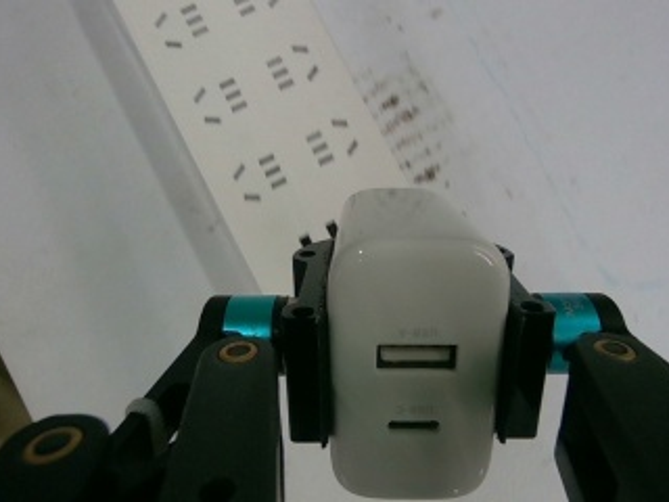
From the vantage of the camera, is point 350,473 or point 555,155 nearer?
point 350,473

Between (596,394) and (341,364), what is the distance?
0.039 meters

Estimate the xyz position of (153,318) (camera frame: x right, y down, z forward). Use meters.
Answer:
(-0.093, 0.035, 0.236)

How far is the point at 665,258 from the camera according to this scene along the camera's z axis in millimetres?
252

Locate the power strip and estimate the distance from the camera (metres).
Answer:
(243, 95), 0.218 metres

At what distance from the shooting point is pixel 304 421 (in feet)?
0.267

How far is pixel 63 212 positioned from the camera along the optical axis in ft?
0.782

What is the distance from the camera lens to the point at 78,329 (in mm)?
234

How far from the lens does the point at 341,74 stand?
0.727 feet

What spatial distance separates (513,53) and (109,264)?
251 millimetres

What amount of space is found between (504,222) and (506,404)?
0.608ft

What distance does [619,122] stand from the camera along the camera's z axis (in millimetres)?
257

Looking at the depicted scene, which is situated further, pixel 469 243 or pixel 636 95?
pixel 636 95

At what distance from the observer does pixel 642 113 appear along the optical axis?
258 millimetres

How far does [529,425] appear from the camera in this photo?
80mm

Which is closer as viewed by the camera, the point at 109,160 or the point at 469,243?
the point at 469,243

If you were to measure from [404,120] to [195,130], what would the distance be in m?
0.111

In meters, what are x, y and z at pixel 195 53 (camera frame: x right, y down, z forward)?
(-0.066, -0.095, 0.219)
